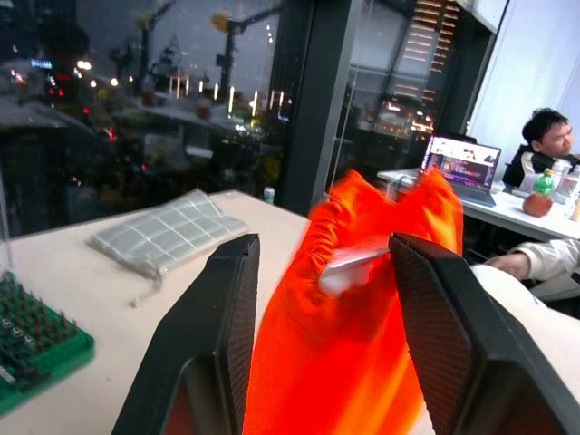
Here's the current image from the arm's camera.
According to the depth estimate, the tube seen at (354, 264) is ten centimetres from the camera.
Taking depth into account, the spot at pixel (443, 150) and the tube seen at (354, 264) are one hundred seventy-nine centimetres apart.
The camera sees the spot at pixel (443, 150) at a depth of one hundred seventy-one centimetres.
